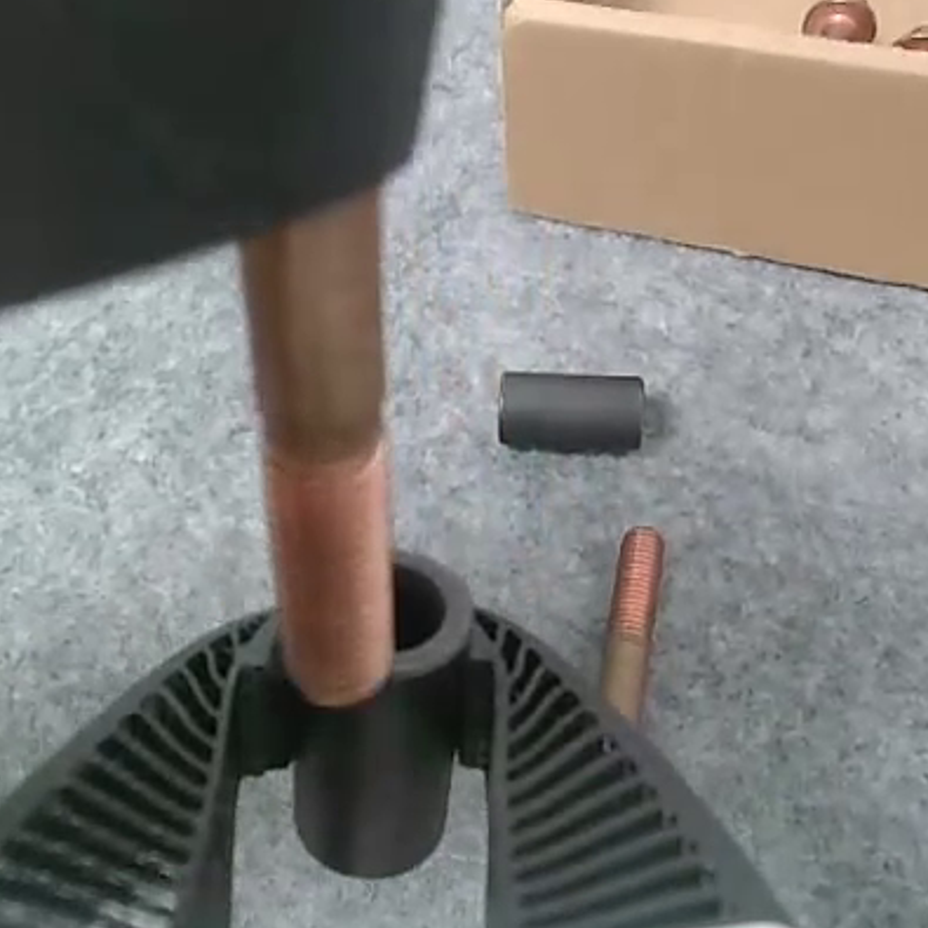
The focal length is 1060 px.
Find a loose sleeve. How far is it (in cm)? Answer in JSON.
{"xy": [567, 407], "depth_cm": 25.2}
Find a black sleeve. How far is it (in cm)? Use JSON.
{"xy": [367, 792], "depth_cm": 12.1}
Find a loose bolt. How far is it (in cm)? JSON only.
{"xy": [630, 621], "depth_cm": 23.0}
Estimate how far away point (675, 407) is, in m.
0.268
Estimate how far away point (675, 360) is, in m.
0.276
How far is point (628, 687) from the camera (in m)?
0.223
